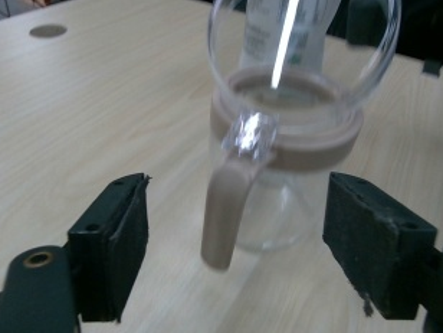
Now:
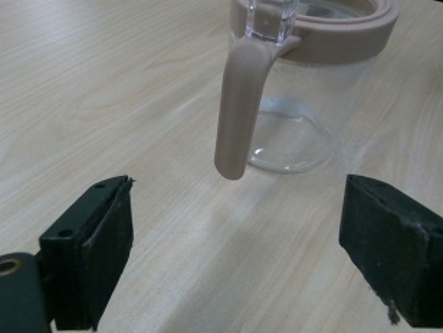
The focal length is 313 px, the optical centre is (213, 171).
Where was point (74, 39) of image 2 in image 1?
[57, 107]
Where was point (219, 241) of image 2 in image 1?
[207, 332]
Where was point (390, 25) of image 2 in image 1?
[354, 138]
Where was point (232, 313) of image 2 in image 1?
out of view
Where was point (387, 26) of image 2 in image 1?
[351, 140]
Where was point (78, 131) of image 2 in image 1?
[64, 214]
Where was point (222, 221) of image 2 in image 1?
[209, 308]
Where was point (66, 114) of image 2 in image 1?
[52, 194]
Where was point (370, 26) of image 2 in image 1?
[338, 142]
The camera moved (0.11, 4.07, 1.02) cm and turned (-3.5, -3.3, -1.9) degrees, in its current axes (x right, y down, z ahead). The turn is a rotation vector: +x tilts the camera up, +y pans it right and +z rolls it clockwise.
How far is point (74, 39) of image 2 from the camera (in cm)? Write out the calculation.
In image 1: (57, 107)
Lens distortion: small
With the camera's turn undone = (57, 107) rotated by (3.5, 3.3, 1.9) degrees = (79, 84)
Parallax in y = 84 - 39 = 45 px
Pixels from centre = 84 - 171 = -87 px
Depth = (focal length * move down - pixels from centre * move ahead) / parallax = (313 * 4.07 - (-87) * 1.02) / 45 = (1273.91 - (-88.74)) / 45 = 1362.65 / 45 = 30.3 cm
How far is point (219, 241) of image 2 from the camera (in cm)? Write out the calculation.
In image 1: (207, 332)
Lens distortion: small
With the camera's turn undone = (207, 332) rotated by (3.5, 3.3, 1.9) degrees = (220, 309)
Parallax in y = 309 - 241 = 68 px
Pixels from centre = 309 - 171 = 138 px
Depth = (focal length * move down - pixels from centre * move ahead) / parallax = (313 * 4.07 - 138 * 1.02) / 68 = (1273.91 - 140.76) / 68 = 1133.15 / 68 = 16.7 cm
